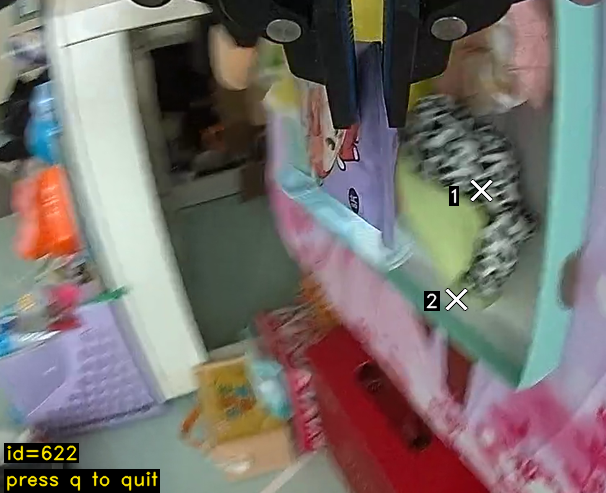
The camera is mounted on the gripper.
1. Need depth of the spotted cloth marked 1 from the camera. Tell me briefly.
Approximately 0.169 meters.
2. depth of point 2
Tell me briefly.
0.250 meters, roughly.
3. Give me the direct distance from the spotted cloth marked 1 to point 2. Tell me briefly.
Somewhere around 0.099 meters.
